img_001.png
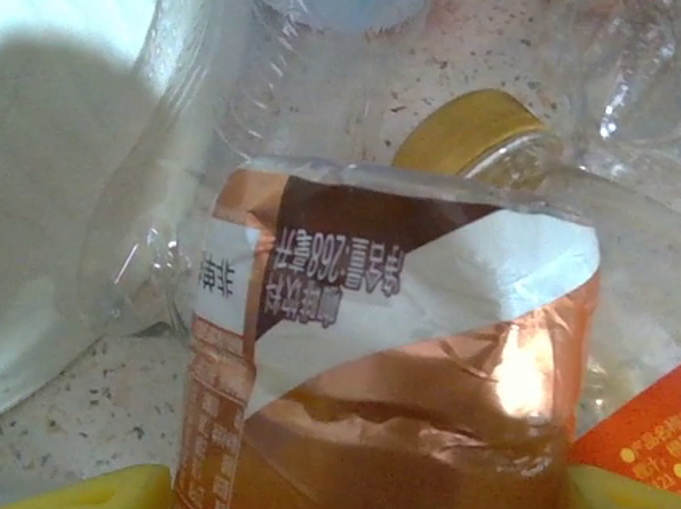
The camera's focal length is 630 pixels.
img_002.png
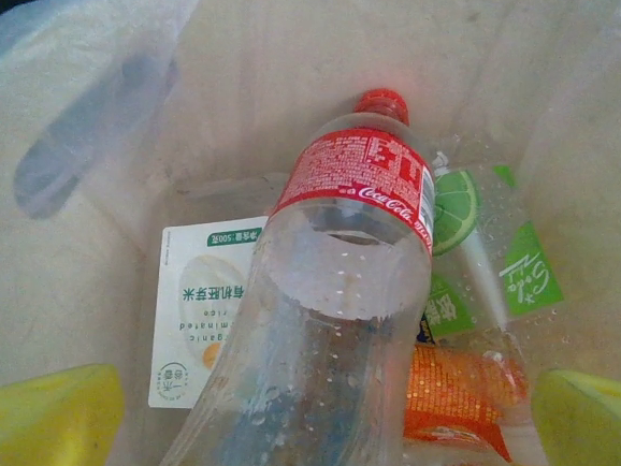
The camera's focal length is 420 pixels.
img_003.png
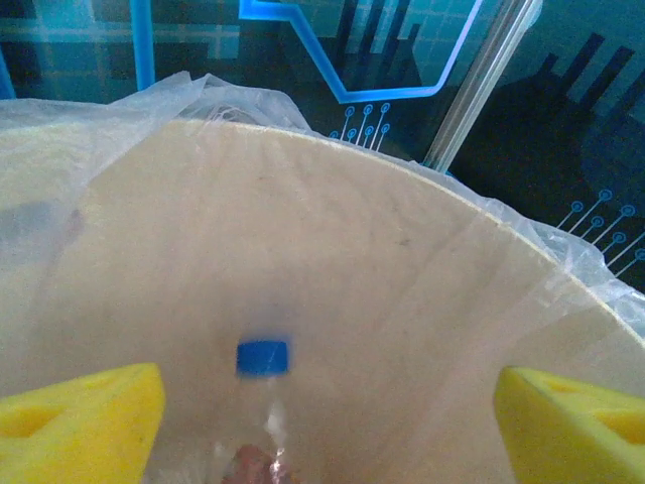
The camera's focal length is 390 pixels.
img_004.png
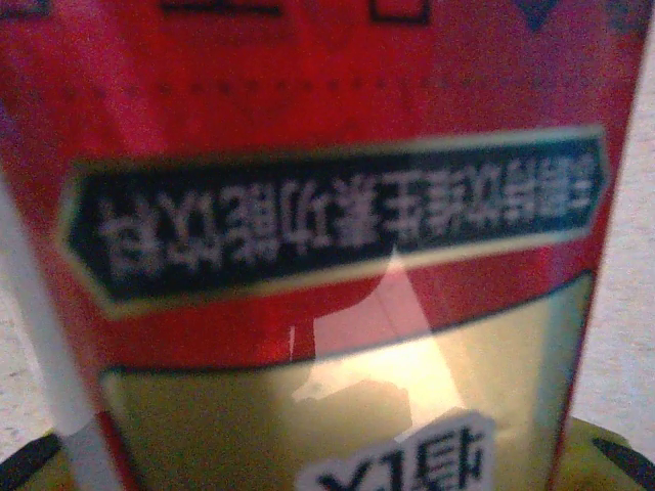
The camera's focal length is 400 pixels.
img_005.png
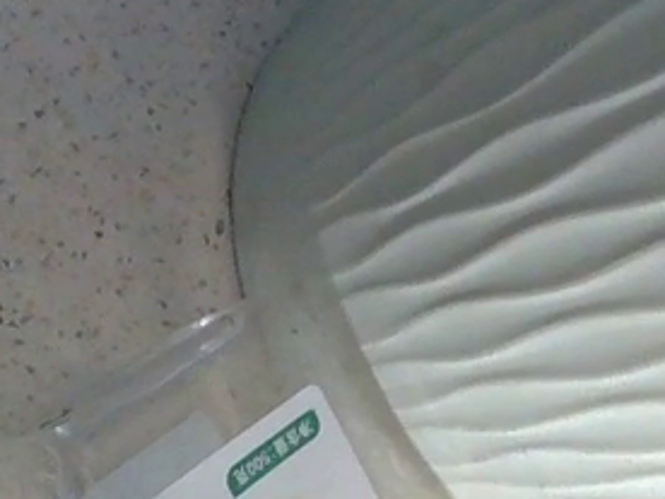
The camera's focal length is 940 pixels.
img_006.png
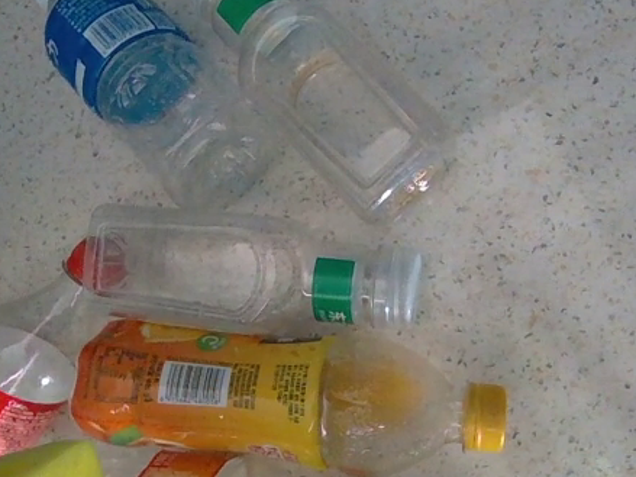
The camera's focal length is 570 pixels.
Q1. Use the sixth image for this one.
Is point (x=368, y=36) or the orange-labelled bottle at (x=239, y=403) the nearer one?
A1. Pretty sure it's the orange-labelled bottle at (x=239, y=403).

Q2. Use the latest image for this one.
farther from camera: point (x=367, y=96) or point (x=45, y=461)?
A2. Point (x=367, y=96) sits farther back.

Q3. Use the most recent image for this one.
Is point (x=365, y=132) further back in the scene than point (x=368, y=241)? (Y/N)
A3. N

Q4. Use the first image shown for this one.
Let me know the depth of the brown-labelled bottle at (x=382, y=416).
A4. Around 7.2 cm.

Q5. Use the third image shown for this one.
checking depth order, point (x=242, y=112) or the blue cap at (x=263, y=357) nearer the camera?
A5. It looks like point (x=242, y=112) is nearer.

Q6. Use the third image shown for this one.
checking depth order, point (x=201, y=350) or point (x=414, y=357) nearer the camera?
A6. Point (x=414, y=357) is closer.

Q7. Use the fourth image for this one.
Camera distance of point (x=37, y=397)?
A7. It's about 11.4 cm away.

